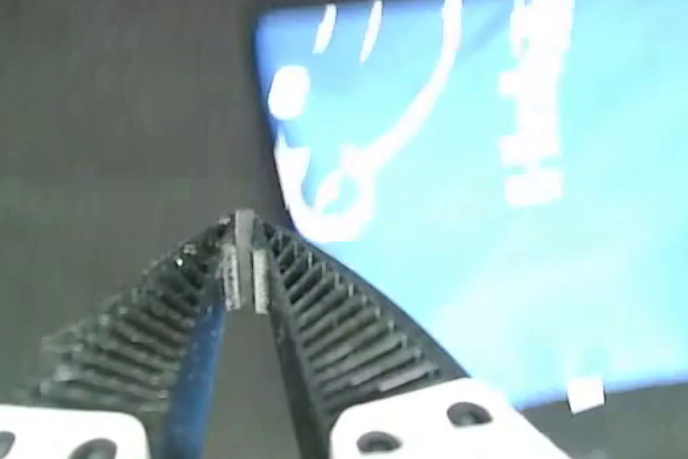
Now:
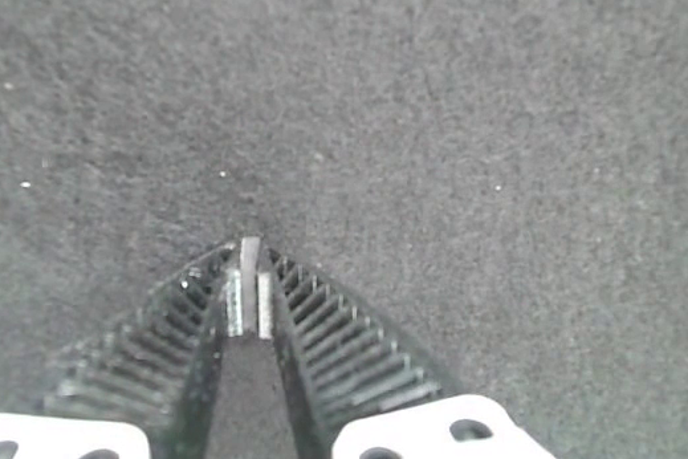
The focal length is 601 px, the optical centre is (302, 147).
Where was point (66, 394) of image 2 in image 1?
on the gripper
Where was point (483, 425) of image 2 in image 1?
on the gripper
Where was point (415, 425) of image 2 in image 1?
on the gripper
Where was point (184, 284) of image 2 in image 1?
on the gripper
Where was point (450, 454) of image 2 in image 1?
on the gripper
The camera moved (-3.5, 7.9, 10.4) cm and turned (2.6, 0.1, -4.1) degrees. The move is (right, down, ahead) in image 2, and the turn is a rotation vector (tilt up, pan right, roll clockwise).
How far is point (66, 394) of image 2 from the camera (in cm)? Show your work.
In image 1: it moves with the camera, so can't triangulate
Depth by eye ≈ 7.9 cm
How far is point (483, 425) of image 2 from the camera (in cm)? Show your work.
In image 1: it moves with the camera, so can't triangulate
Depth by eye ≈ 7.5 cm
